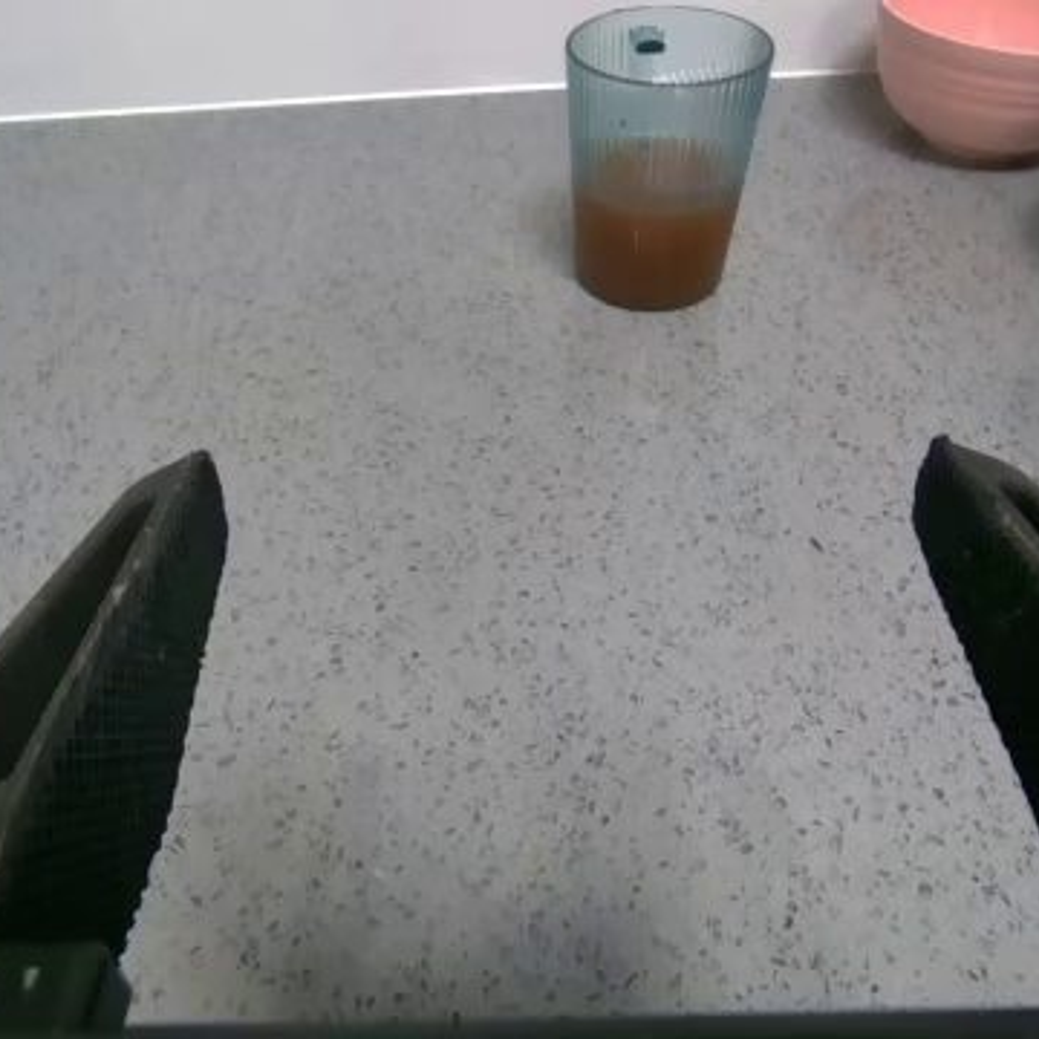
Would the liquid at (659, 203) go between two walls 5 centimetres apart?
No.

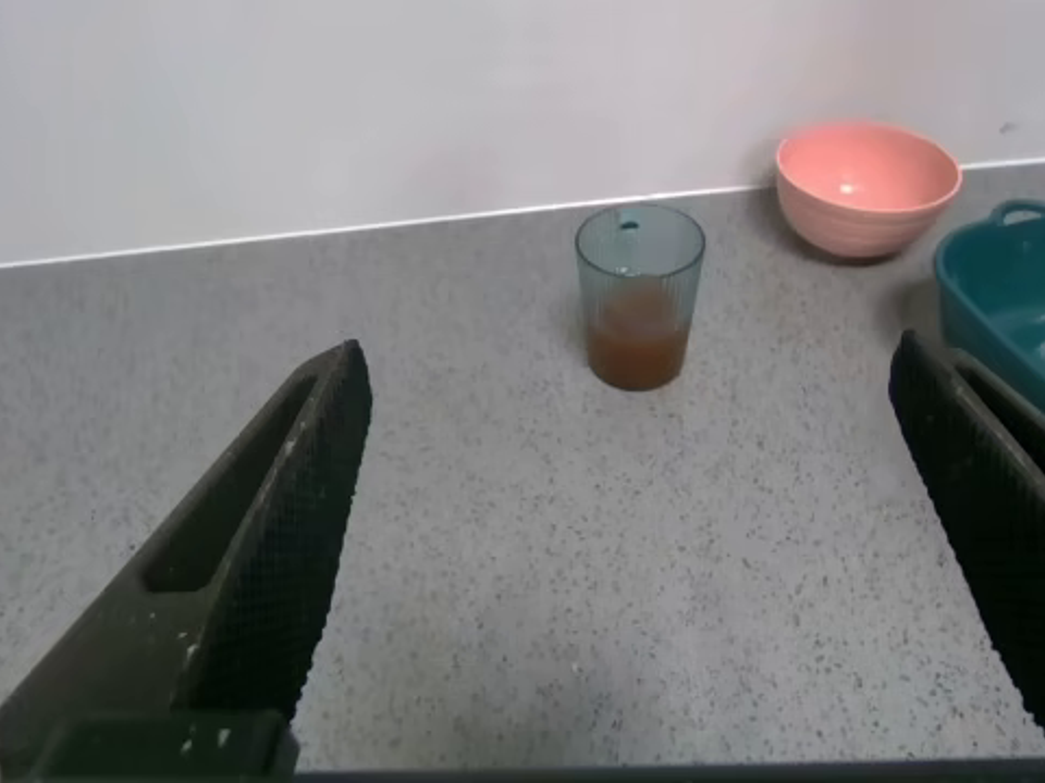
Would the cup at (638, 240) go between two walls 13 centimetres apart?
Yes.

